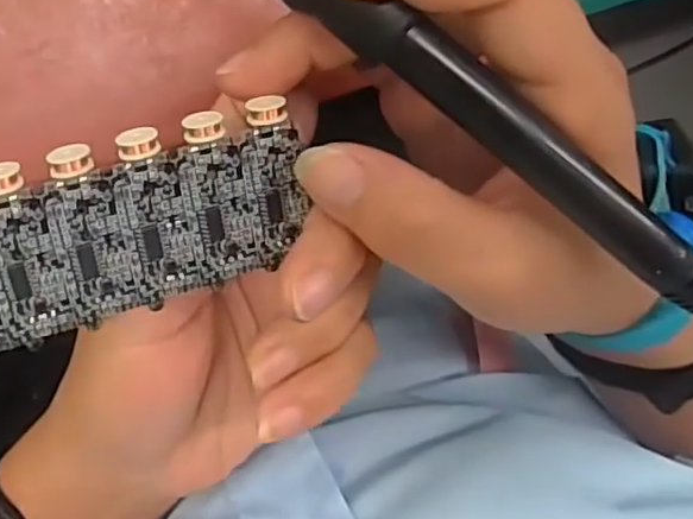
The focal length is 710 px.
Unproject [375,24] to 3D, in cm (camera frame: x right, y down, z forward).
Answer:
(0.6, -5.1, 15.2)

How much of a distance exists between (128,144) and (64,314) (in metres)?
0.045

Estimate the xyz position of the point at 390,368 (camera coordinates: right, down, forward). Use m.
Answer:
(0.017, 0.048, 0.347)

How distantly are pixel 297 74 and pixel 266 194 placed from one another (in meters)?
0.031

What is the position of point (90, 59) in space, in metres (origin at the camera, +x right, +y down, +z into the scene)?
(-0.085, -0.066, 0.219)

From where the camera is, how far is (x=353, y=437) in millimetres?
259

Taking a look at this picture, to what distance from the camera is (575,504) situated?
214 millimetres

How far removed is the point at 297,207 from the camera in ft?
0.601

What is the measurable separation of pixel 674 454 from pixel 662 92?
3.643ft

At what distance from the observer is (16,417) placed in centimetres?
24.9

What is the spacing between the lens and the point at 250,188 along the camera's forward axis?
6.88 inches

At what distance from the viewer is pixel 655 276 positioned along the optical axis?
0.174 meters

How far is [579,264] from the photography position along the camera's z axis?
0.622 ft

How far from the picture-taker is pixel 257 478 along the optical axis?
0.244 metres

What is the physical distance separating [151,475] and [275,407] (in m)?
0.056

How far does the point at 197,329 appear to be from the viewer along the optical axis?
0.195 m

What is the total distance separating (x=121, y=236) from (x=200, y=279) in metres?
0.024
